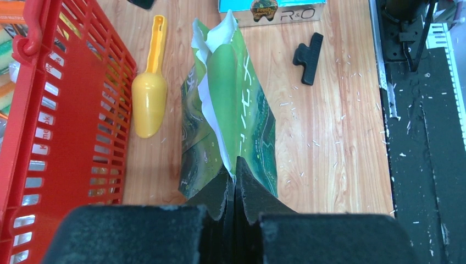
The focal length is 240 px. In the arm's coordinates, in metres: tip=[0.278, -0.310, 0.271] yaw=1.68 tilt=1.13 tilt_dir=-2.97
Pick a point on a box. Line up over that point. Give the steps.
Box: at (254, 12)
Going straight down, the gripper lands at: (255, 181)
Gap right in the picture ≈ 0.004 m
Gap up in the picture ≈ 0.295 m
Picture right, in the arm's axes = (cos(yaw), sin(yaw)) = (cos(1.68), sin(1.68)) = (-0.109, 0.994)
Picture up, in the arm's axes = (-sin(yaw), cos(yaw)) = (-0.994, -0.109)
Move = gap right × picture right + gap up × picture up = 0.004 × (-0.109, 0.994) + 0.295 × (-0.994, -0.109) = (-0.294, -0.028) m
Target = tip + move = (0.278, -0.310) + (-0.294, -0.028) = (-0.016, -0.338) m
Length of the move = √((-0.294)² + (-0.028)²) = 0.295 m
Lined up already (within 0.02 m)? 0.295 ≥ 0.02, so no
